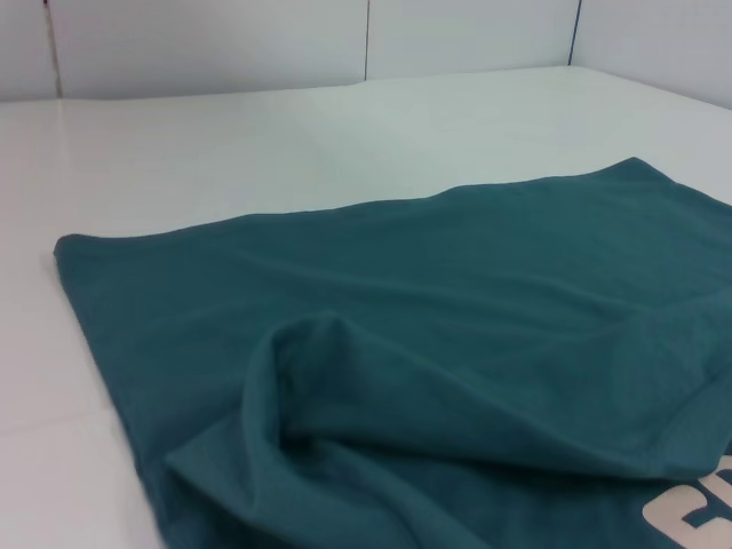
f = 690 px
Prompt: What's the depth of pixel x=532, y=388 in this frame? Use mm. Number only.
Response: 357

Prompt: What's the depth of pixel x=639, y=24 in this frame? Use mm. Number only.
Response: 1021

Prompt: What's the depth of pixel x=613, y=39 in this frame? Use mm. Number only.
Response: 1064

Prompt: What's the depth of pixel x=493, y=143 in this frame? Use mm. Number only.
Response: 739

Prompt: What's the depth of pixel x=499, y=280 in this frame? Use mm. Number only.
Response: 450

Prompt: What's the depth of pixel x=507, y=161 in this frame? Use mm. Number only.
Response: 687

